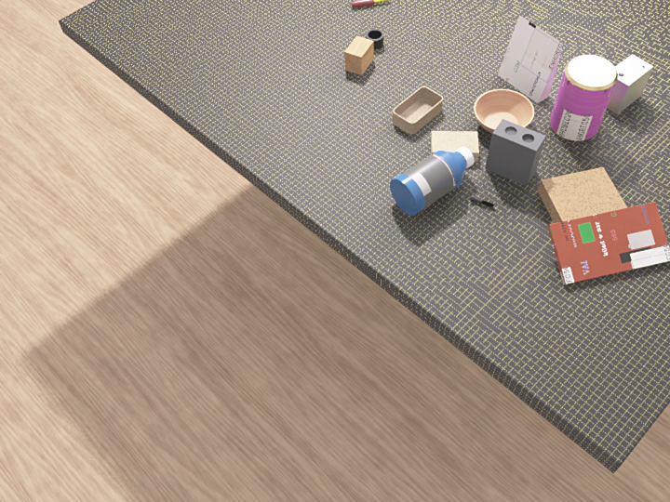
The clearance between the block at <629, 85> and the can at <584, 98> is 3.1 centimeters.
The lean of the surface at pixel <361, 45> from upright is 90°.
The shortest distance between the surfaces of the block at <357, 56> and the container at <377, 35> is 2.0 centimeters.
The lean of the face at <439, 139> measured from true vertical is 90°.
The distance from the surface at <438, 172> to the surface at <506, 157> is 10.9 centimeters.
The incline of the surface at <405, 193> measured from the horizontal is 89°.
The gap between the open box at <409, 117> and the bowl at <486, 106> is 5.1 centimeters.
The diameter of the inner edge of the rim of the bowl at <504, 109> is 8.7 centimeters.
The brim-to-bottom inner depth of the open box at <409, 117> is 2.2 centimeters.
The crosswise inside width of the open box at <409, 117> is 4.2 centimeters.
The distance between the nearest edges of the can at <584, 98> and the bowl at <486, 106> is 2.9 centimeters.
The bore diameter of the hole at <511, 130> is 1.7 centimeters.
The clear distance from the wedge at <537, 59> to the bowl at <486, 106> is 3.7 centimeters.
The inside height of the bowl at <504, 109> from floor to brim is 2.8 centimeters.
